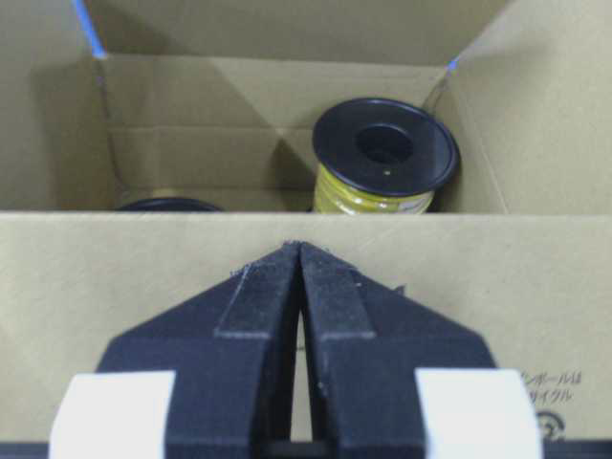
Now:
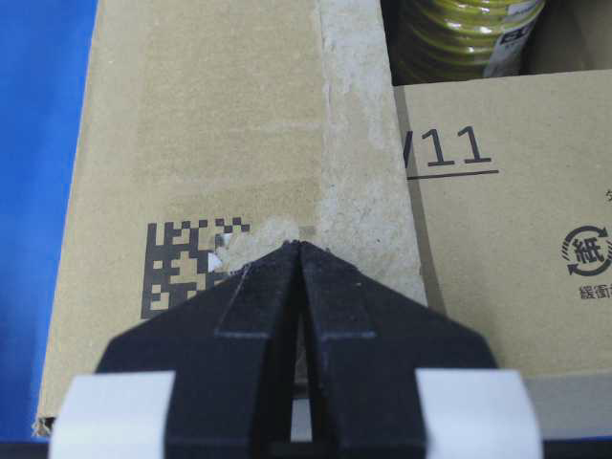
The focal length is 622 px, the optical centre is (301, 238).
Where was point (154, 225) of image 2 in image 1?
hidden
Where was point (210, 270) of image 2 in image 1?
hidden
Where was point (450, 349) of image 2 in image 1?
on the gripper
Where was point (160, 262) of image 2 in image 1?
hidden
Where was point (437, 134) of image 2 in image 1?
hidden
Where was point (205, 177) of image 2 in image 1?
hidden
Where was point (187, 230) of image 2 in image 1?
hidden
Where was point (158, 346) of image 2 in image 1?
on the gripper
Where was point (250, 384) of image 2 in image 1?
on the gripper
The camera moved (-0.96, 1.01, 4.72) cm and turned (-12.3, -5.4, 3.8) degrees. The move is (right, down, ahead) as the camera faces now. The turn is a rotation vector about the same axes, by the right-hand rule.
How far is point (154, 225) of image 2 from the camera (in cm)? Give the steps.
Match in image 1: hidden, so can't triangulate
Depth by eye ≈ 17.0 cm
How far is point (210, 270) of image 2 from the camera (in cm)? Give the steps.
Match in image 1: hidden, so can't triangulate
Depth by eye ≈ 16.2 cm
